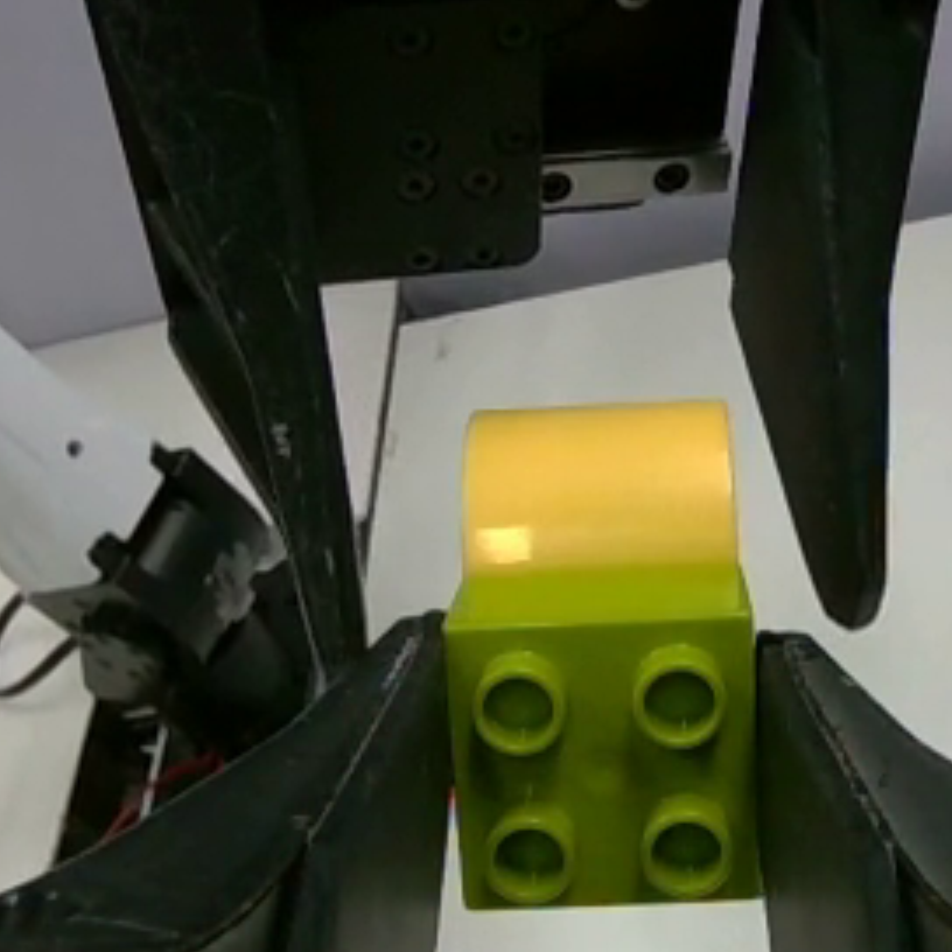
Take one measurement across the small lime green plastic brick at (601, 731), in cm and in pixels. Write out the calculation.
True size ≈ 3.5 cm
Endpoints: (596, 573), (608, 905)
Size in pixels = √((608 − 596)² + (905 − 573)²) = 332 px
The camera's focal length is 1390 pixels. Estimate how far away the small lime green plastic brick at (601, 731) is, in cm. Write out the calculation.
Distance = focal length × true size ÷ size in pixels = 1390 × 3.5 ÷ 332 = 14.7 cm
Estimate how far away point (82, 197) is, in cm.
79.4
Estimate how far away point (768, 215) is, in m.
0.194
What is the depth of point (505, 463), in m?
0.162
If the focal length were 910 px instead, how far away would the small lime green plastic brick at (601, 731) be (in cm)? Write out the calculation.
Distance = focal length × true size ÷ size in pixels = 910 × 3.5 ÷ 332 = 9.6 cm
